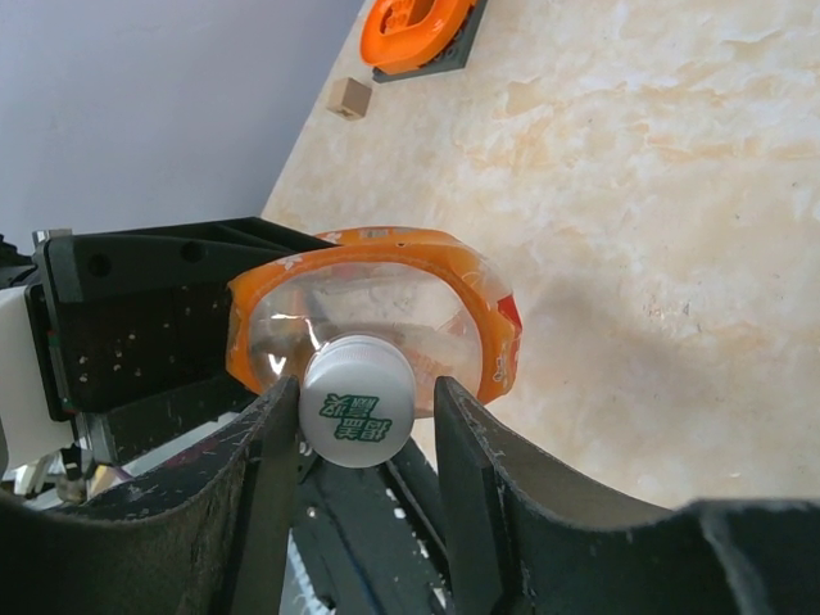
The distance separating the white cap @ x=357, y=396 from the fingertips is 1.4 cm.
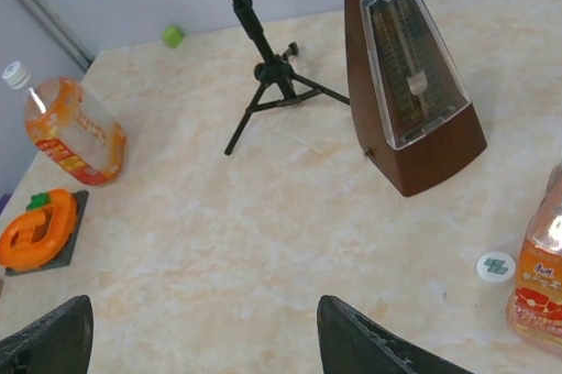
The distance separating the metronome @ x=417, y=123 from the fingertips is 34.7 cm.
